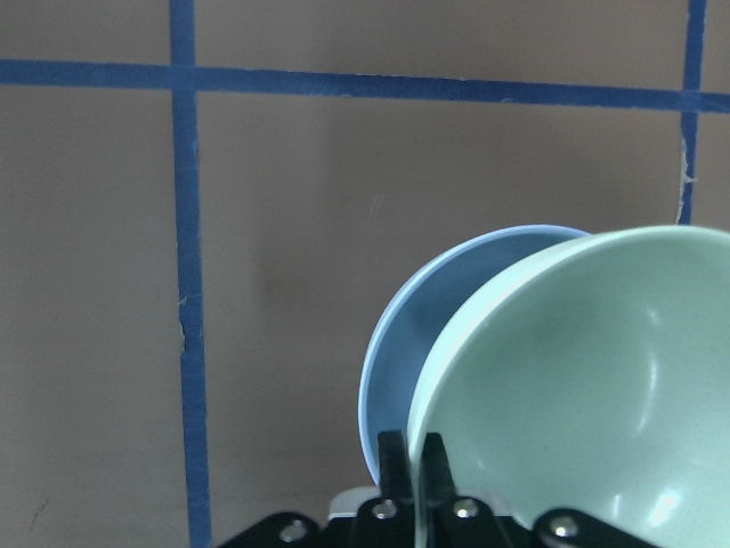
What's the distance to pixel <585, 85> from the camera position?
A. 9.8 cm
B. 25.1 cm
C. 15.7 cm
B
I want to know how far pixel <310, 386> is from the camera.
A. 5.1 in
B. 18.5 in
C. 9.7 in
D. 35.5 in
C
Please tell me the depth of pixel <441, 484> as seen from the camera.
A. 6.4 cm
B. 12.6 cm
B
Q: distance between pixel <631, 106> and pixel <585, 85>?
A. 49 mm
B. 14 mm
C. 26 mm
C
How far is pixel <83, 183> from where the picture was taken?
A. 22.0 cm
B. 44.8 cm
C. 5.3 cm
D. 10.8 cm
A
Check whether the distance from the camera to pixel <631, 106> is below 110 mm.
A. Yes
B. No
B
